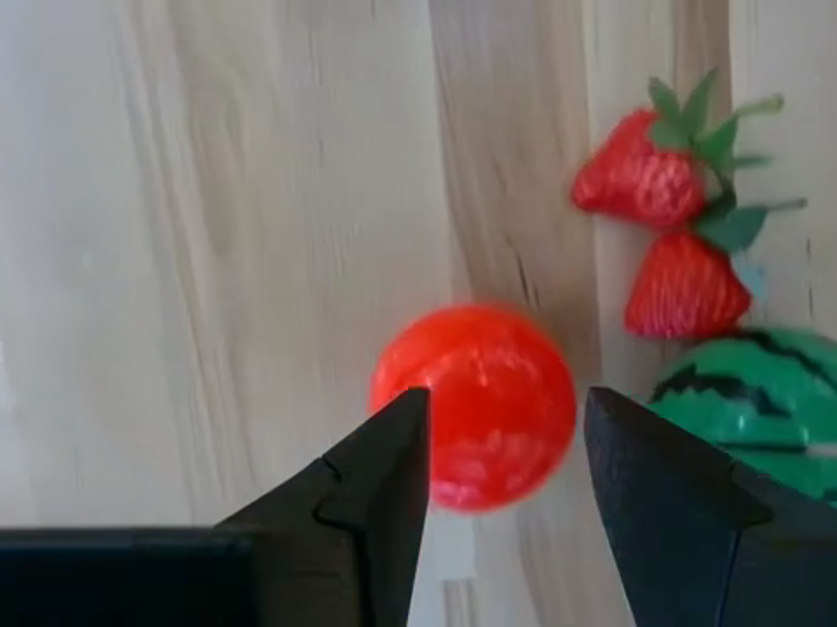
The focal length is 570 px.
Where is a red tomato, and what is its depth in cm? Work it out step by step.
Location: (473, 354)
Opposite edges: (423, 319), (537, 486)
Size in the image = √((537 − 423)² + (486 − 319)²) = 202 px
Real size ≈ 5.3 cm
Distance = focal length × real size / size in the image = 570 × 5.3 / 202 = 15.0 cm
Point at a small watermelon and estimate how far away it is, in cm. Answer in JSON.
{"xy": [768, 391], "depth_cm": 13.4}
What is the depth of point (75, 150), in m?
0.160
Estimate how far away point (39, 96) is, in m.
0.158
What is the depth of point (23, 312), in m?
0.165
